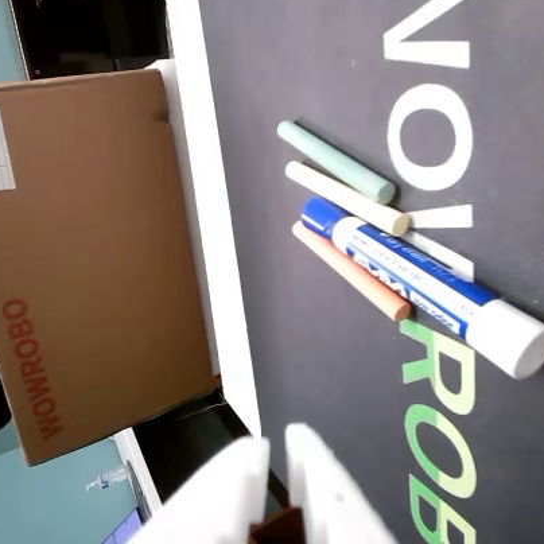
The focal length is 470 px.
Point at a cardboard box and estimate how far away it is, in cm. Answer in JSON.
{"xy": [55, 170], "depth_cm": 45.0}
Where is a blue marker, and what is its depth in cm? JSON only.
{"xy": [513, 341], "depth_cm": 13.7}
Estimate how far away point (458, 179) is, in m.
0.163
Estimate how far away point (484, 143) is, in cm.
15.1
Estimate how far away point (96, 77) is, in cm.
45.4
